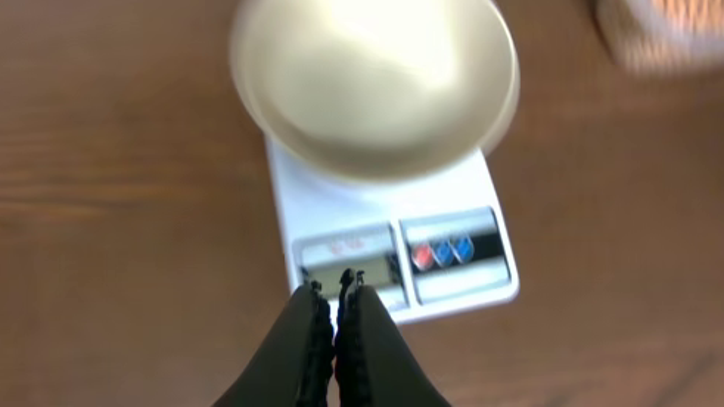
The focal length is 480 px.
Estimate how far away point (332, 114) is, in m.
0.34
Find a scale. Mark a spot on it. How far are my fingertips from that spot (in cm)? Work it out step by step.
Where the fingertips would meet: at (330, 311), depth ≈ 9.5 cm
Scale: at (415, 230), depth ≈ 32.6 cm
Ahead = object depth - fingertip depth = 32.6 - 9.5 = 23.1 cm
Right of the fingertips ≈ 5.5 cm
Down from the fingertips ≈ 2.6 cm
Total distance = √(ahead² + right² + down²) = √(23.1² + 5.5² + 2.6²) = 23.9 cm
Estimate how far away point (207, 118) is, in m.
0.37
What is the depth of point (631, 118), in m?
0.39
